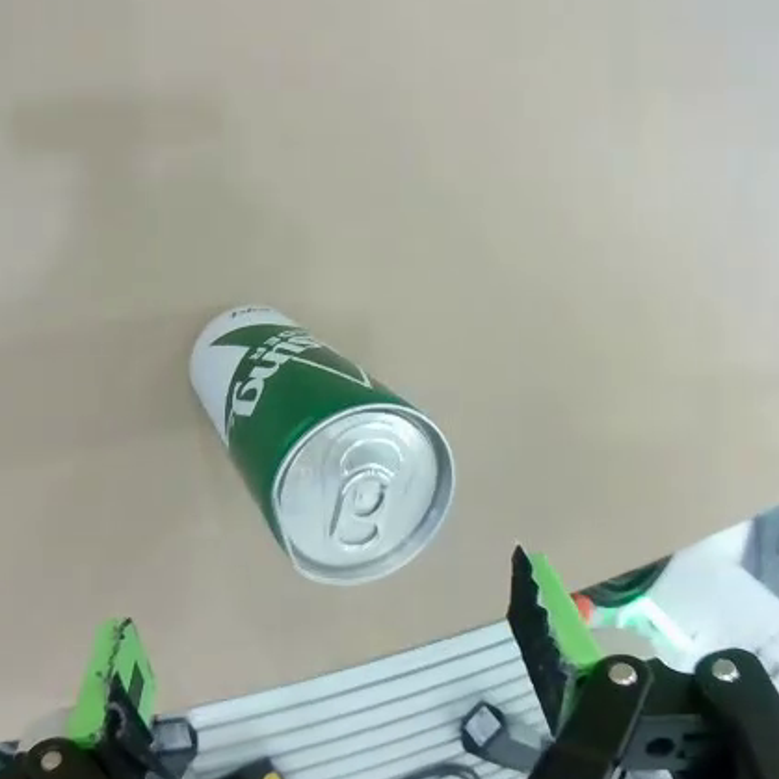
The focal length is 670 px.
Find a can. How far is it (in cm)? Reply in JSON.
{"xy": [318, 445], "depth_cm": 15.9}
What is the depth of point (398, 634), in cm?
37.3
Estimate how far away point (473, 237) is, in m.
0.295
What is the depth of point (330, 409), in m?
0.161
